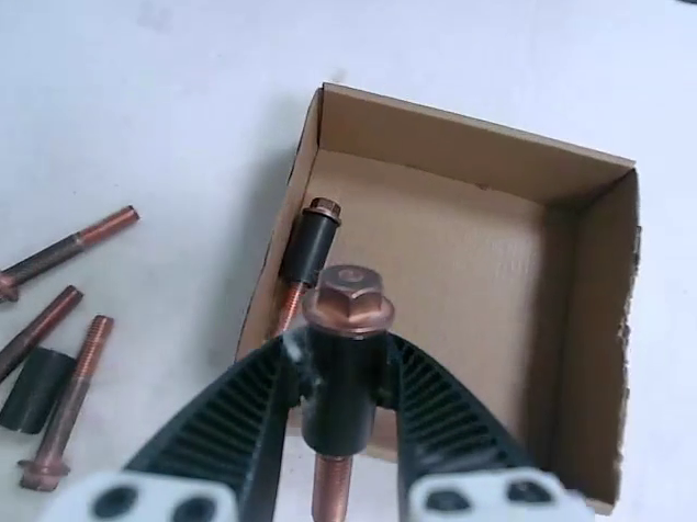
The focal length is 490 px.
From the camera's point of view, is the surface at <216, 373> more than 100 millimeters away? (yes/no)
=> yes
Which of these two is further from the camera: the cardboard box near <471, 142>, the black sleeve near <345, 350>?
=> It's the cardboard box.
How far is the surface at <306, 372> from me, looking through this camera, in millimetres?
=> The surface at <306, 372> sits about 114 millimeters away.
how far is it the surface at <216, 373> to the cardboard box near <471, 142>
Answer in millimetres.
=> About 162 millimeters.
Which is the more faraway one, the surface at <637, 80> or the surface at <456, 374>?
=> The more distant is the surface at <637, 80>.
In this picture, how far from the camera is the surface at <19, 205>, in millimetres?
=> It's roughly 248 millimeters from the lens.
